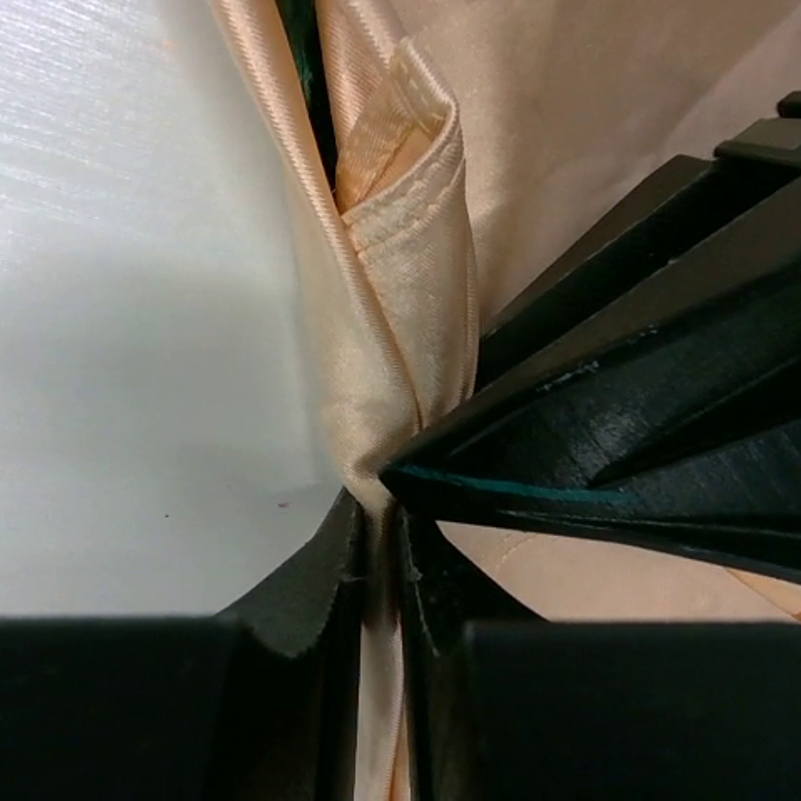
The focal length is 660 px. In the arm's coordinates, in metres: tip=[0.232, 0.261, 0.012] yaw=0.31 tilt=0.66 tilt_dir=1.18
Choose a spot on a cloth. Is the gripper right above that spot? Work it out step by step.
Cloth: at (498, 120)
Spot straight below the gripper: (366, 482)
Offset right in the picture ≈ 0.031 m
Offset up in the picture ≈ 0.078 m
Picture right, in the arm's axes = (cos(yaw), sin(yaw)) = (cos(0.31), sin(0.31)) = (0.952, 0.305)
Picture up, in the arm's axes = (-sin(yaw), cos(yaw)) = (-0.305, 0.952)
Move = offset right × picture right + offset up × picture up = 0.031 × (0.952, 0.305) + 0.078 × (-0.305, 0.952) = (0.006, 0.084) m
Goal = tip + move = (0.232, 0.261) + (0.006, 0.084) = (0.238, 0.345) m
Distance to move = √(0.006² + 0.084²) = 0.084 m
Lined up (within 0.02 m)? 0.084 ≥ 0.02, so no
